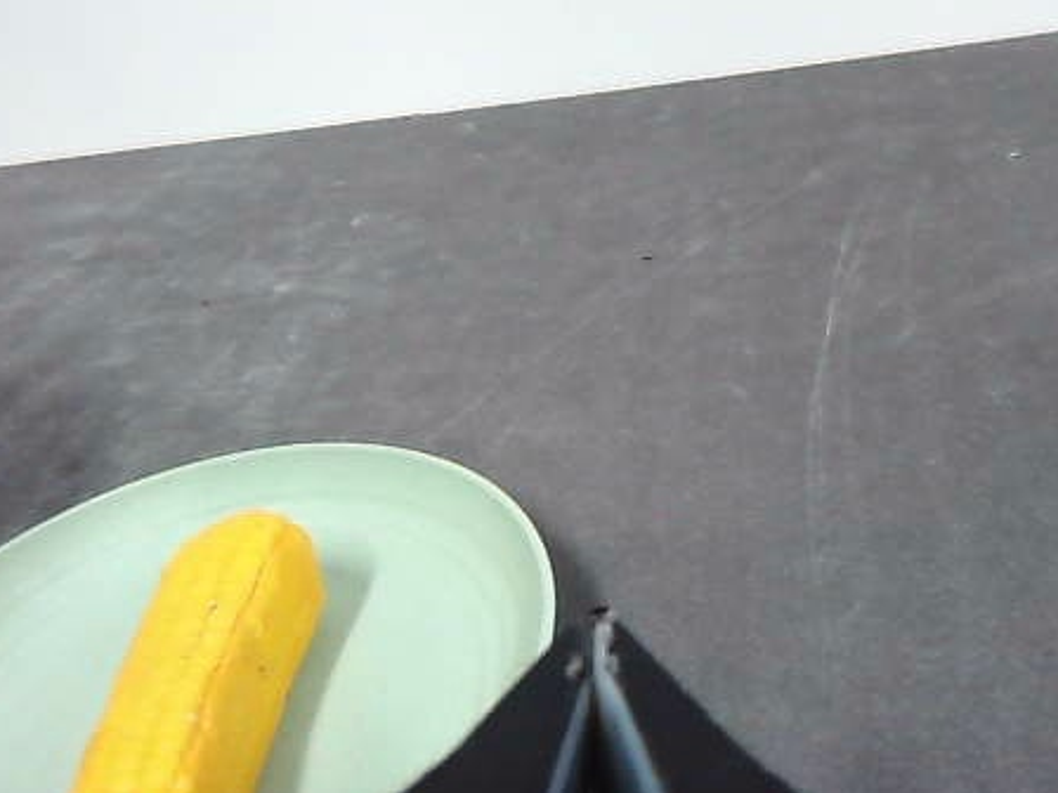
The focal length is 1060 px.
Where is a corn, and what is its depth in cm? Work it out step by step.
Pixel: (201, 683)
Edges: (119, 671), (276, 731)
Apparent size = √((276 - 119)² + (731 - 671)²) = 168 px
True size ≈ 4.1 cm
Depth = focal length · true size / apparent size = 1060 · 4.1 / 168 = 25.9 cm
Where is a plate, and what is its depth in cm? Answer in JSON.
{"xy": [461, 565], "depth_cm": 32.6}
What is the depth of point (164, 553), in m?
0.353
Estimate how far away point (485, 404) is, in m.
0.422
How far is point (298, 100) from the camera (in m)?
0.774
